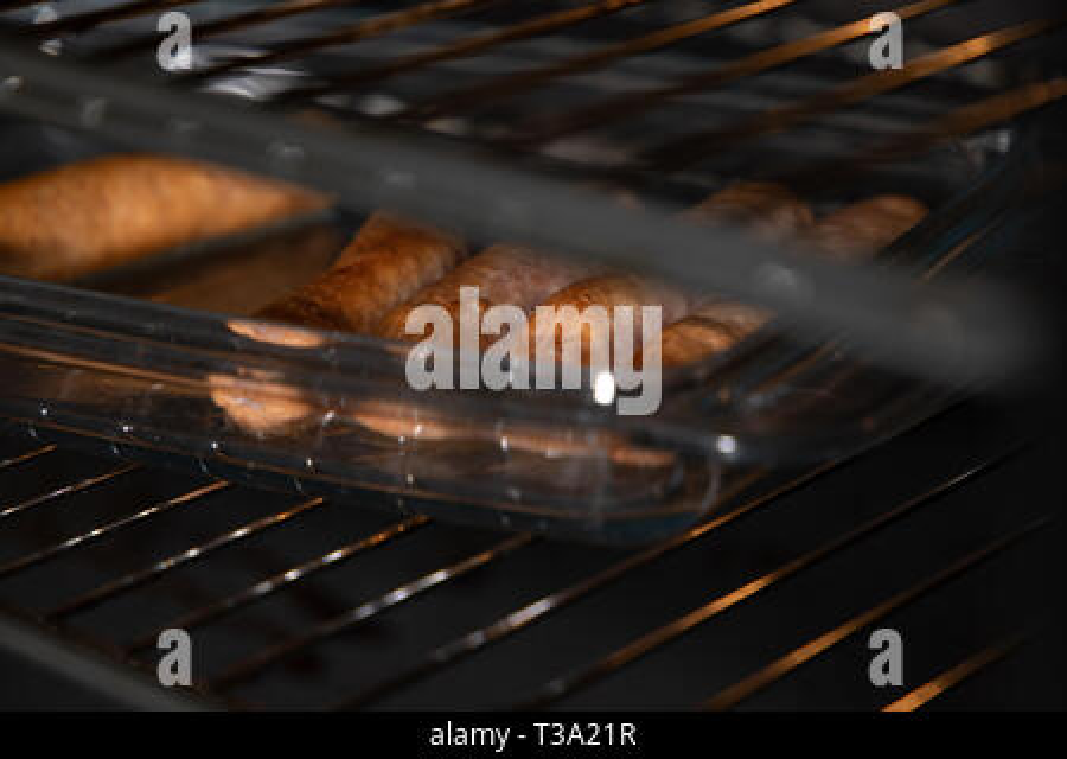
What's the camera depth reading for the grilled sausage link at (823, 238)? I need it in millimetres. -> It's 756mm away.
